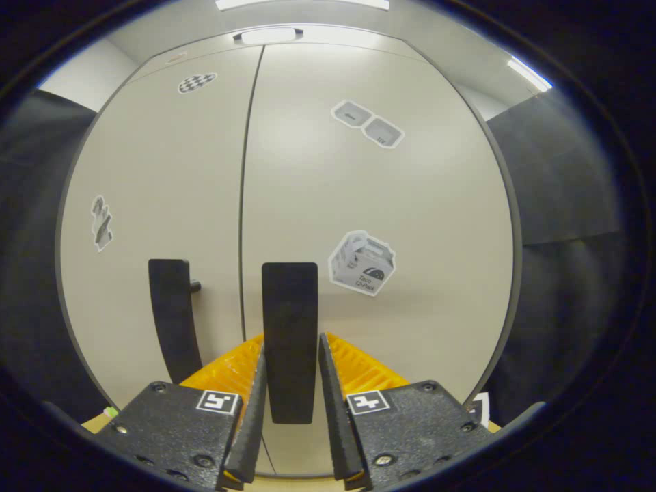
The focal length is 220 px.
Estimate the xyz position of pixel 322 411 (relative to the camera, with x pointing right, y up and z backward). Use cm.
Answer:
(0.3, -16.7, -14.4)

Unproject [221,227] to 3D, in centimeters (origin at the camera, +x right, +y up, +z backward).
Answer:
(-7.7, 1.6, -14.6)

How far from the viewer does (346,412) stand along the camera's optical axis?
0.058 m

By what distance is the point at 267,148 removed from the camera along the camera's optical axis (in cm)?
15.2

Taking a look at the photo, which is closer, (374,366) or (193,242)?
(374,366)

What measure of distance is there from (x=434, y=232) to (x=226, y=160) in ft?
0.582

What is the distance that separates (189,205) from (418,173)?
0.187m

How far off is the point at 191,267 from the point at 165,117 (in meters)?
0.184

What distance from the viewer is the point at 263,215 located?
148mm

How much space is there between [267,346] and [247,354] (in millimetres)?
14

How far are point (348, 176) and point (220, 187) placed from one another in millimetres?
98

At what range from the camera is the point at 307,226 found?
0.496 ft

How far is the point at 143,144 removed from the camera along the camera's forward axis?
136 millimetres

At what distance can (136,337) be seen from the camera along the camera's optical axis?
0.128 metres

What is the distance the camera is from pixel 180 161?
14.2 centimetres

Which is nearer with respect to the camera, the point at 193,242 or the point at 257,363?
the point at 257,363

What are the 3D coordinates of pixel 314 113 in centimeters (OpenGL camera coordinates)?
(-0.6, 13.0, -15.8)

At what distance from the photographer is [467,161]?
0.170 m

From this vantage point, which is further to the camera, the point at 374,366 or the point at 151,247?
the point at 151,247

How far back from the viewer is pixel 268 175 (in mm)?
151
